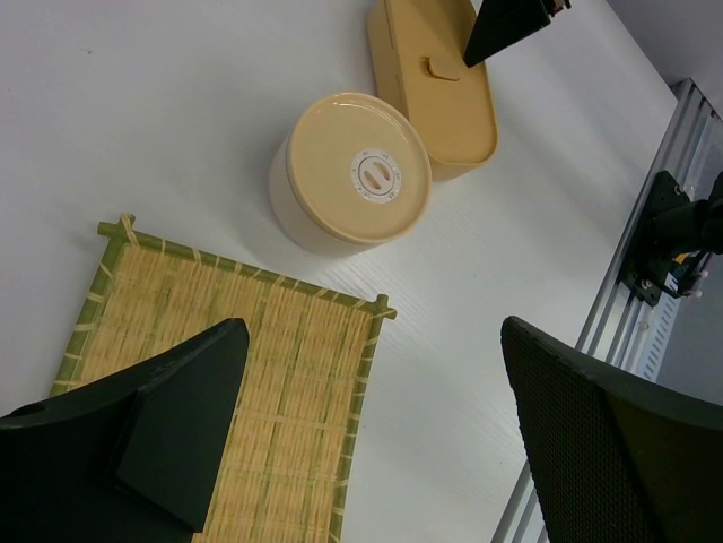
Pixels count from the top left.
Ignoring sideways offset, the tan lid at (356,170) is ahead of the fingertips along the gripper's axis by 0.184 m.
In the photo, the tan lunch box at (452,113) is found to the right of the gripper.
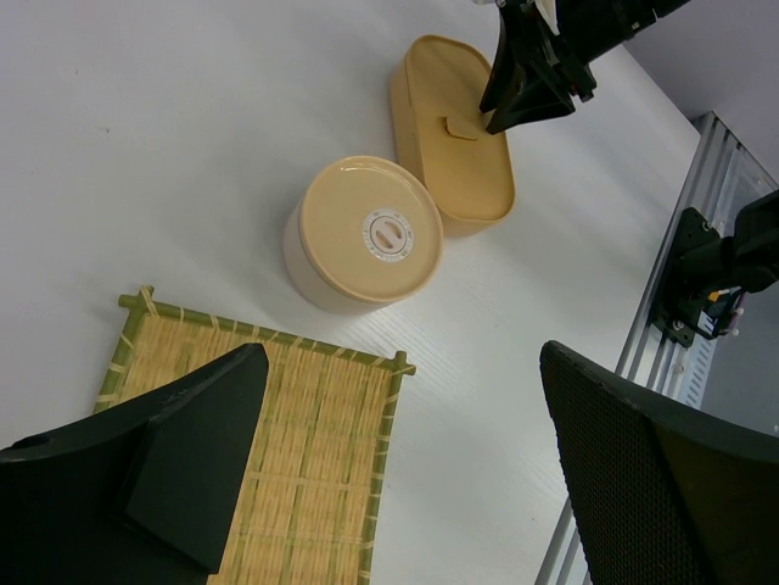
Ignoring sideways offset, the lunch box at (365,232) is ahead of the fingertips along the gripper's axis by 0.183 m.
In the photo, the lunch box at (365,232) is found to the left of the gripper.
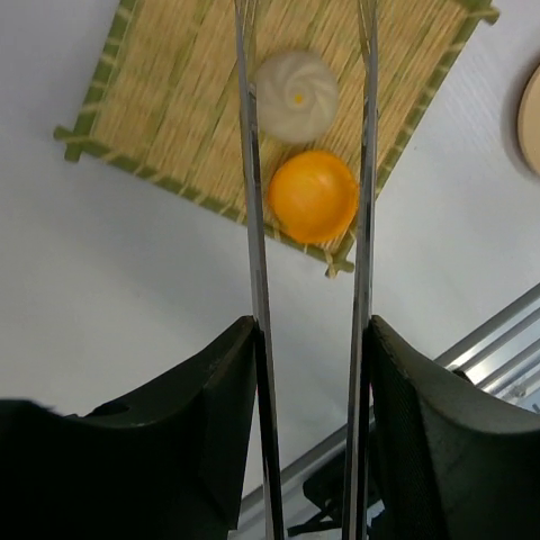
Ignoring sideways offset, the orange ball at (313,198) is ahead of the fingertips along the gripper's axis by 0.156 m.
